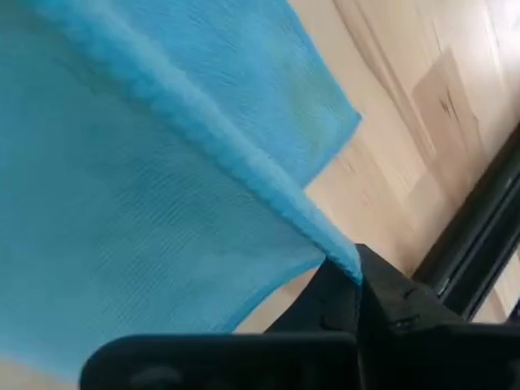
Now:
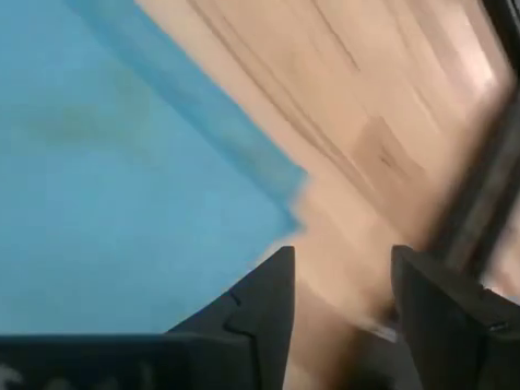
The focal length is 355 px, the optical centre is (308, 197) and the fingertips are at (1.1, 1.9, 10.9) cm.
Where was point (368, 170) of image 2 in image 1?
[426, 115]
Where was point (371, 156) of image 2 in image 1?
[433, 99]
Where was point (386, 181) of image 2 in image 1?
[441, 130]
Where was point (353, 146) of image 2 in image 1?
[416, 84]
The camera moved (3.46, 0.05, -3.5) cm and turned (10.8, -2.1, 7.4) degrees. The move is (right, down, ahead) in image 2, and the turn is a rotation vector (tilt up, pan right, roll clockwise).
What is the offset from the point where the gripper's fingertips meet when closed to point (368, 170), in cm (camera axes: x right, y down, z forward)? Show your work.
Same point in image 1: (426, 115)
Lens distortion: small
With the camera's turn undone = (426, 115) rotated by (-10.8, 2.1, -7.4) degrees = (430, 168)
Disparity in x = 430 - 368 = 62 px
Pixels from centre = 430 - 308 = 122 px
Depth = (focal length * move right - pixels from centre * move ahead) / disparity = (355 * 3.46 - 122 * (-3.5)) / 62 = (1228.3 - (-427)) / 62 = 1655.3 / 62 = 26.7 cm
Right of the camera = (x - centre x) * depth / focal length = (368 - 308) * 26.7 / 355 = 4.5 cm
Down from the camera = (y - centre y) * depth / focal length = (170 - 197) * 26.7 / 355 = -2.0 cm
Offset = (right, down, depth) - fingertips = (4.5, -2.0, 26.7) - (1.1, 1.9, 10.9) = (3.4, -3.9, 15.8) cm
Between the fingers? no
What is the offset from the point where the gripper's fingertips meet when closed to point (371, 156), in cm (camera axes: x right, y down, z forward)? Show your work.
Same point in image 1: (433, 99)
Lens distortion: small
With the camera's turn undone = (433, 99) rotated by (-10.8, 2.1, -7.4) degrees = (434, 152)
Disparity in x = 434 - 371 = 63 px
Pixels from centre = 434 - 308 = 126 px
Depth = (focal length * move right - pixels from centre * move ahead) / disparity = (355 * 3.46 - 126 * (-3.5)) / 63 = (1228.3 - (-441)) / 63 = 1669.3 / 63 = 26.5 cm
Right of the camera = (x - centre x) * depth / focal length = (371 - 308) * 26.5 / 355 = 4.7 cm
Down from the camera = (y - centre y) * depth / focal length = (156 - 197) * 26.5 / 355 = -3.1 cm
Offset = (right, down, depth) - fingertips = (4.7, -3.1, 26.5) - (1.1, 1.9, 10.9) = (3.6, -5.0, 15.6) cm
Between the fingers? no
